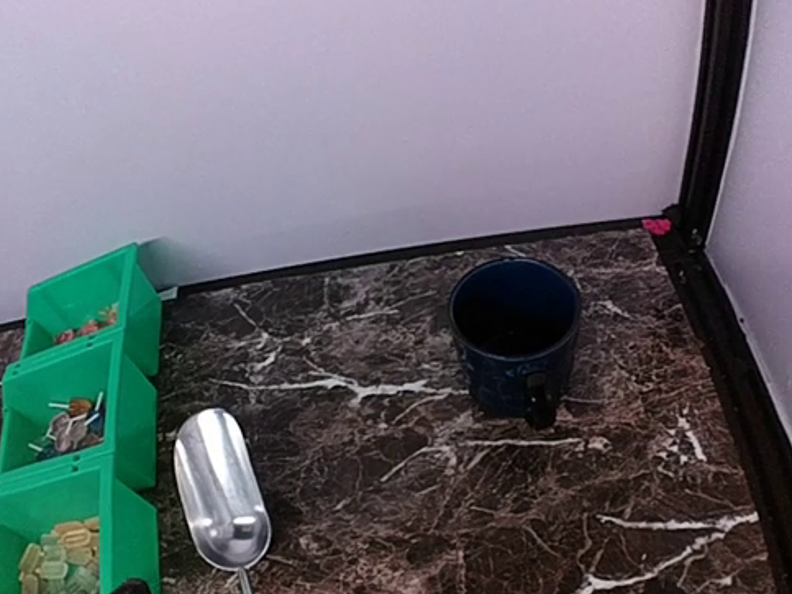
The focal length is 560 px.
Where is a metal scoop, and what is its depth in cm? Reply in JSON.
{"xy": [220, 489], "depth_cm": 37.6}
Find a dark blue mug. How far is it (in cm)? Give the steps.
Position in the image: (515, 325)
Opposite edges: (496, 416), (523, 258)
Size in the image = √((523 − 496)² + (416 − 258)²) = 160 px
True size ≈ 11.7 cm
Depth = focal length × true size / size in the image = 560 × 11.7 / 160 = 41.0 cm
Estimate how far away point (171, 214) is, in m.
0.523
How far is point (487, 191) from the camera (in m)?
0.514
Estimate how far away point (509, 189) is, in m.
0.512
